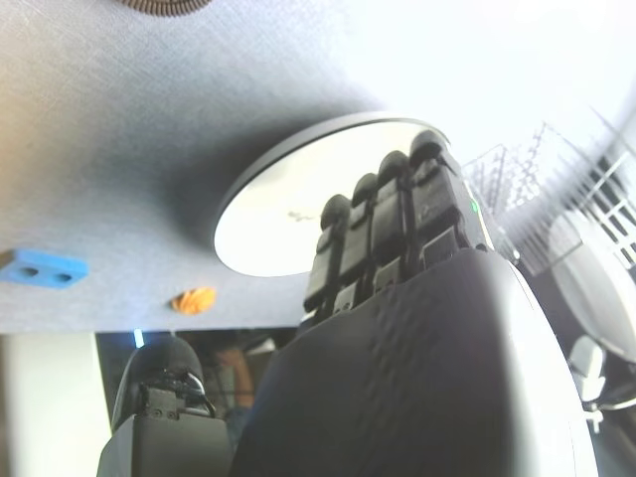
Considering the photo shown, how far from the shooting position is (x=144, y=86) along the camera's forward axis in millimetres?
137

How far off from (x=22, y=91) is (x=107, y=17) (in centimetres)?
4.4

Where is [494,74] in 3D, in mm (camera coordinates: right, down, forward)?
(109, -127, 229)

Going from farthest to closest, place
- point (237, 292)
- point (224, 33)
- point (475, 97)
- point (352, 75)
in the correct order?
point (237, 292) > point (475, 97) > point (352, 75) > point (224, 33)

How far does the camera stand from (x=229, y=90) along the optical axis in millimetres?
157

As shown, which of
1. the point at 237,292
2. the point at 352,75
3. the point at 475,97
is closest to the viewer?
the point at 352,75

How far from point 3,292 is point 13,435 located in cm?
35.1

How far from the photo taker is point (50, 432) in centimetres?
42.4

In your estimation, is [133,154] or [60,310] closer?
[133,154]

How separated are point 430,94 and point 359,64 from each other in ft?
0.225

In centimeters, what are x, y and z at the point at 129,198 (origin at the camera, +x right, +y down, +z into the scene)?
(-12.0, -3.2, 18.7)

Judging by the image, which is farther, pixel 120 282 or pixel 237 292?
pixel 237 292

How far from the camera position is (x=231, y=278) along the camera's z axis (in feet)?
1.106

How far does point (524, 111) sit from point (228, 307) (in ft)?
1.238

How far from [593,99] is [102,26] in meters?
0.417

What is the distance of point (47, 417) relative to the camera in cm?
43.1

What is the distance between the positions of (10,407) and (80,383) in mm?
81

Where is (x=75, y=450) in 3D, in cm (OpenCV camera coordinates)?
(-35.8, 26.7, 43.0)

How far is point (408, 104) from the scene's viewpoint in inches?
8.67

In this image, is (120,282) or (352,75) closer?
(352,75)

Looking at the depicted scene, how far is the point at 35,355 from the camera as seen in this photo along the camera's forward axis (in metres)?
0.458

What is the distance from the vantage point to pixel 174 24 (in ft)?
0.400

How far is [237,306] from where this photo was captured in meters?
0.414
